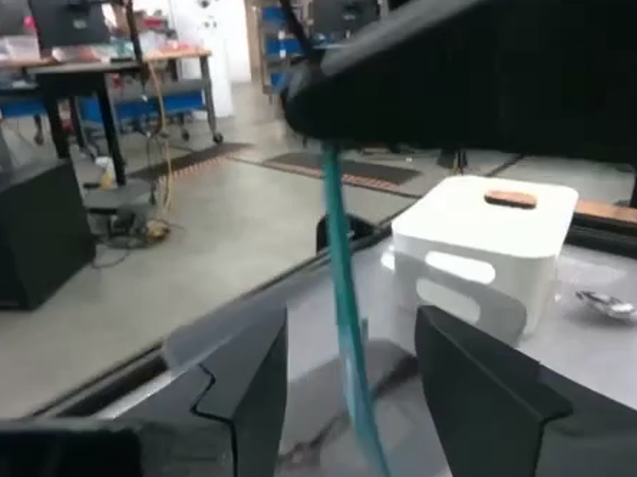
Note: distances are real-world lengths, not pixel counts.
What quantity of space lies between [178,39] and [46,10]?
3.261m

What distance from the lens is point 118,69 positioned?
113.99 inches

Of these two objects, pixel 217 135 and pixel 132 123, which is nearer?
pixel 132 123

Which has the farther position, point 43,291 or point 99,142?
point 99,142

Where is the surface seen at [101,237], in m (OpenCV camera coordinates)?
(-1.347, -0.009, 2.850)

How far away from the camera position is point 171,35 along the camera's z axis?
216.96 inches

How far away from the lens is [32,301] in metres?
2.112

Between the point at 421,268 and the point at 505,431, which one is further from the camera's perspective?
the point at 421,268

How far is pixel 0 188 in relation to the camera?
6.533ft

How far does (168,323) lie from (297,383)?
1.757 metres

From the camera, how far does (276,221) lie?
3.010m

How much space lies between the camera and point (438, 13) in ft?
0.256

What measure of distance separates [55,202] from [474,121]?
2.596 metres

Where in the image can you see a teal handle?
(345, 325)

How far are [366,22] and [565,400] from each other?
4.598m

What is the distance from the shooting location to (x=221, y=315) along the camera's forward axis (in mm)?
296

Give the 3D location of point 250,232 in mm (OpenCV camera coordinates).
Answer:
(-421, -35, 2857)

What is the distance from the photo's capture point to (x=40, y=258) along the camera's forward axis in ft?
7.175
